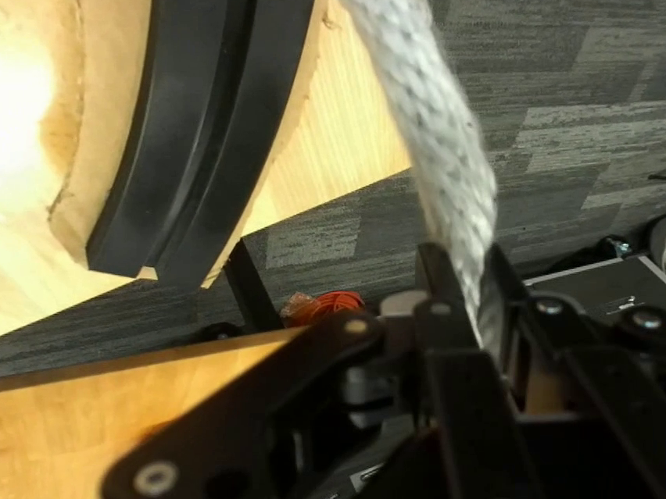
(1) If I'm looking through this camera, how far away is the black curved channel strip at pixel x=179, y=111, in inches? Number only.
Solution: 10.6
(2) Say whether the spot at x=490, y=330 is located less than 4 in from the camera that shot this.
Solution: no
(3) Which of these is closer to the viewer: the spot at x=461, y=255 or the spot at x=371, y=90?
Solution: spot at x=461, y=255
(4) Estimate how far the black curved channel strip at pixel x=179, y=111 lies from the spot at x=490, y=330 in the physical scene. (in inches) Number only.
Solution: 7.2
(5) I need to know: is the spot at x=351, y=284 over 160 in from the camera?
Solution: no
(6) Tell me if the spot at x=286, y=254 is nearer to the camera than 48 in.
Solution: no
(7) Depth of the spot at x=334, y=397 from the viewer, in inches? Number only.
Solution: 4.4
